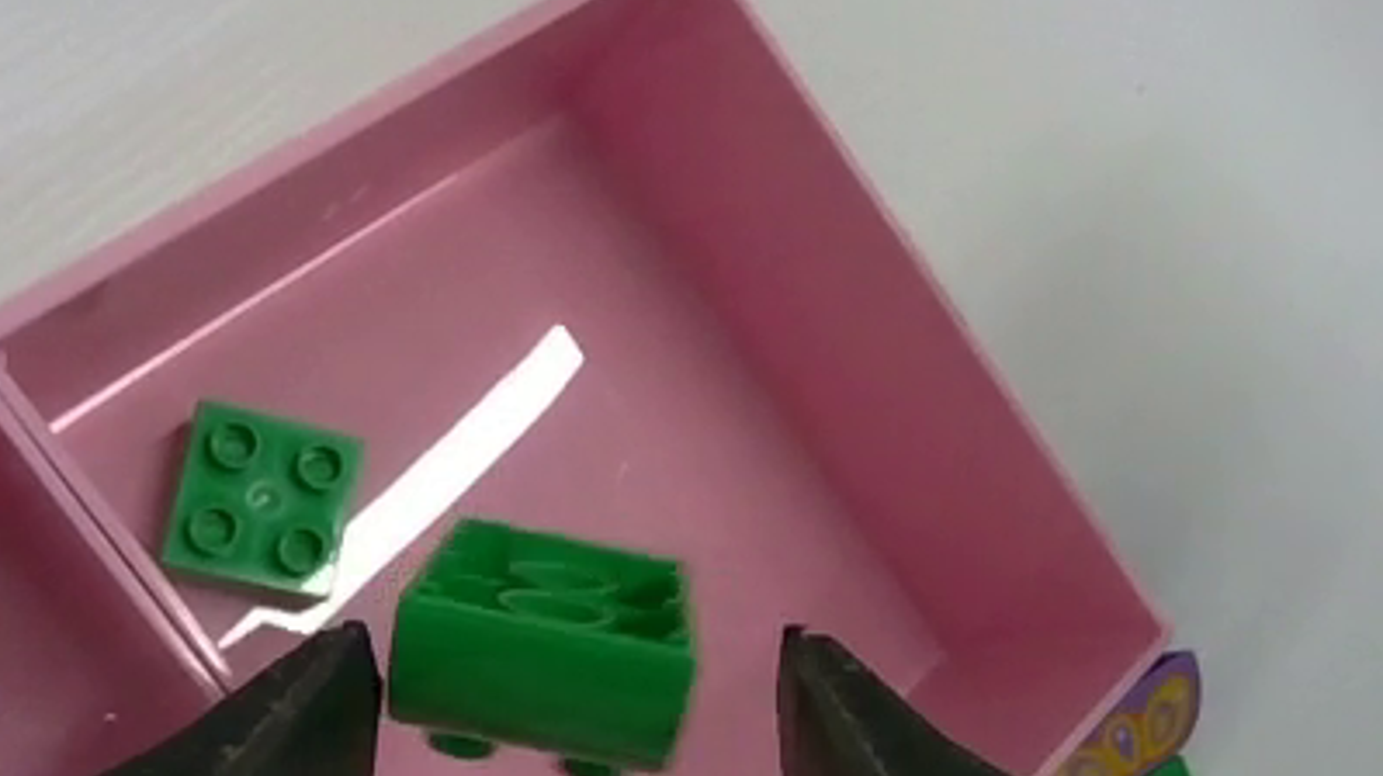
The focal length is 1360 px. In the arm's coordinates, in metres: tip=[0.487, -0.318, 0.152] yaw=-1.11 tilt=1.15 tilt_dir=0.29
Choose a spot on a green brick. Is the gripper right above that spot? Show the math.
Green brick: pixel (545, 642)
Spot straight below the gripper: (572, 662)
Gap right in the picture ≈ -0.005 m
Gap up in the picture ≈ 0.001 m
Picture right, in the arm's axes = (cos(yaw), sin(yaw)) = (cos(-1.11), sin(-1.11)) = (0.445, -0.896)
Picture up, in the arm's axes = (-sin(yaw), cos(yaw)) = (0.896, 0.445)
Move = gap right · picture right + gap up · picture up = -0.005 · (0.445, -0.896) + 0.001 · (0.896, 0.445) = (-0.001, 0.005) m
New position = tip + move = (0.487, -0.318) + (-0.001, 0.005) = (0.486, -0.313) m
Distance to move = √((-0.001)² + 0.005²) = 0.005 m
Lined up (within 0.02 m)? 0.005 < 0.02, so yes
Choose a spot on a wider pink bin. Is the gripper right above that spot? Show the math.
Wider pink bin: pixel (656, 233)
Spot straight below the gripper: (572, 662)
Gap right in the picture ≈ 0.063 m
Gap up in the picture ≈ 0.116 m
Picture right, in the arm's axes = (cos(yaw), sin(yaw)) = (cos(-1.11), sin(-1.11)) = (0.445, -0.896)
Picture up, in the arm's axes = (-sin(yaw), cos(yaw)) = (0.896, 0.445)
Move = gap right · picture right + gap up · picture up = 0.063 · (0.445, -0.896) + 0.116 · (0.896, 0.445) = (0.132, -0.005) m
New position = tip + move = (0.487, -0.318) + (0.132, -0.005) = (0.619, -0.323) m
Distance to move = √(0.132² + (-0.005)²) = 0.132 m
Lined up (within 0.02 m)? 0.132 ≥ 0.02, so no
